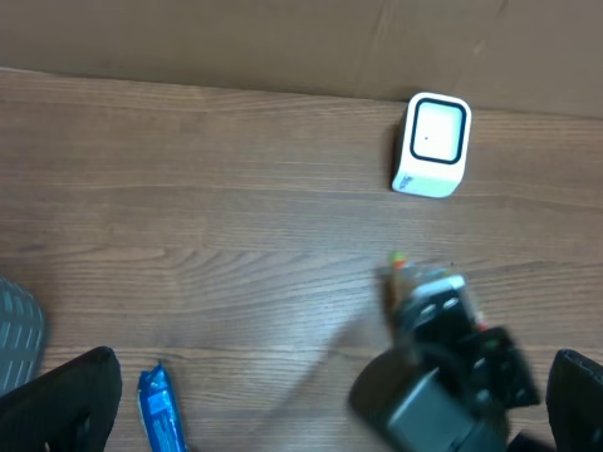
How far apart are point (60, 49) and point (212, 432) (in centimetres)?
54.3

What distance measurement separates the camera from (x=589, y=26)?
19.42 inches

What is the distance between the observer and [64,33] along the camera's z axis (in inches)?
21.89

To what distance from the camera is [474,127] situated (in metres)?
0.636

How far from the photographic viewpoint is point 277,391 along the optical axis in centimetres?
49.3

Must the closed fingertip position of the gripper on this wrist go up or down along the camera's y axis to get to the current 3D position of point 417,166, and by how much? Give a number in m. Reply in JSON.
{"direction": "up", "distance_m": 0.114}

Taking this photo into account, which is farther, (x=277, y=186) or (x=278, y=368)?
(x=277, y=186)

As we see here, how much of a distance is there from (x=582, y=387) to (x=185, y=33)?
58.5 centimetres

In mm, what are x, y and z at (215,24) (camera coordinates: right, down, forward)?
(-109, -257, 526)

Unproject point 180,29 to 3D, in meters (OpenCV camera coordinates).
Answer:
(-0.156, -0.255, 0.539)

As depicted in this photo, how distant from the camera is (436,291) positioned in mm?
330

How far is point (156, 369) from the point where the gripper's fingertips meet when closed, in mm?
424

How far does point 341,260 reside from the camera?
55.0cm

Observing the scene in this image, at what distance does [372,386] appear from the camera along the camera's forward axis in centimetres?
26.5

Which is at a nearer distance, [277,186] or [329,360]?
[329,360]

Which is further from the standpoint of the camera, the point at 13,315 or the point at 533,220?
the point at 533,220

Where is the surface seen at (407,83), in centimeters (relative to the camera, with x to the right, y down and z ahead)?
(16.2, -21.7, 60.9)

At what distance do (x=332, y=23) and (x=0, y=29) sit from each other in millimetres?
431

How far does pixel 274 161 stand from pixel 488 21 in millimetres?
333

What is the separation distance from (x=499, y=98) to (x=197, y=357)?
1.923 feet

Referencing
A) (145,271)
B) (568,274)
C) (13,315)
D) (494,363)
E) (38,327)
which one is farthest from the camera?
(568,274)

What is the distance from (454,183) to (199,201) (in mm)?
348

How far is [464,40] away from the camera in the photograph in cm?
52.7

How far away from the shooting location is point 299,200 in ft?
1.886

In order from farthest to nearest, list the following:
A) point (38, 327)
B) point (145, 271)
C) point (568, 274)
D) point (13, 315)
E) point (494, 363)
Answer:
point (568, 274) → point (145, 271) → point (38, 327) → point (13, 315) → point (494, 363)

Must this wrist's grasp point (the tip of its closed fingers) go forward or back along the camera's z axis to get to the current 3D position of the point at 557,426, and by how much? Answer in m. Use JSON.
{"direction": "back", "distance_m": 0.022}

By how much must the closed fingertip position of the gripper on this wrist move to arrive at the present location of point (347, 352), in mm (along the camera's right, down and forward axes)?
(52, 126, 418)
